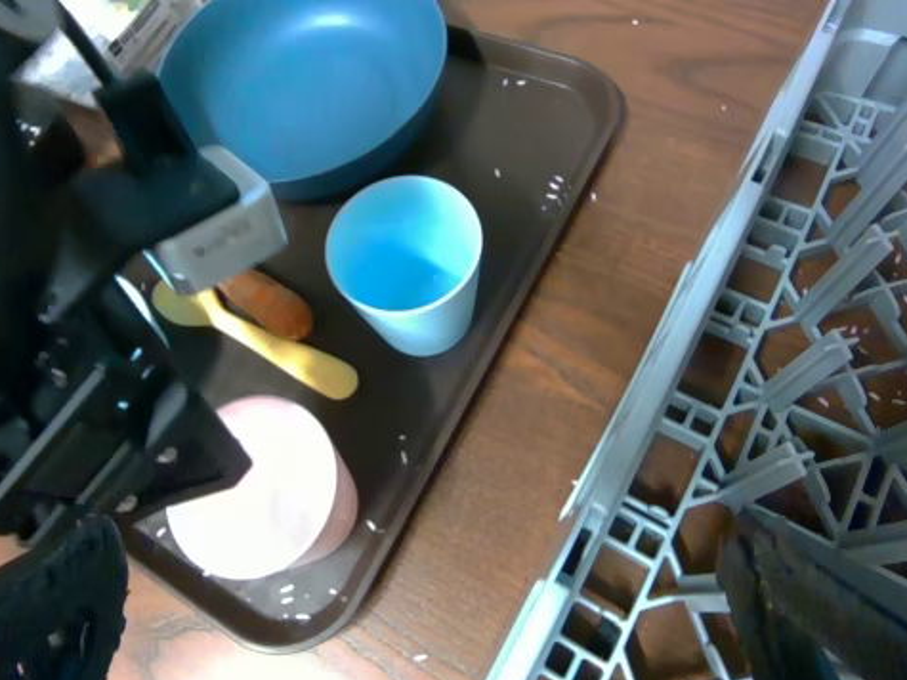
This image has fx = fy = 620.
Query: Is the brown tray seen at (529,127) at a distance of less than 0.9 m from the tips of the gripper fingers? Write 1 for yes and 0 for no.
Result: 1
